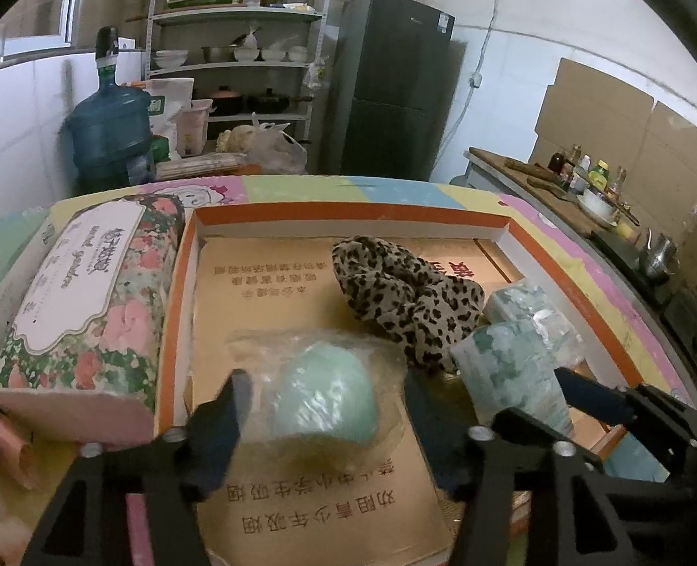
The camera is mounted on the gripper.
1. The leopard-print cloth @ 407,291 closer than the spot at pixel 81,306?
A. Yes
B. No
B
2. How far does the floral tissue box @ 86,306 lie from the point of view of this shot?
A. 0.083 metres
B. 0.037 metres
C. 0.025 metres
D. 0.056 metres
A
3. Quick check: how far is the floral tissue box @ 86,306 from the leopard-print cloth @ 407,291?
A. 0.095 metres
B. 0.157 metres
B
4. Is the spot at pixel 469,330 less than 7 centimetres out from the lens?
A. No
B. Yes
A
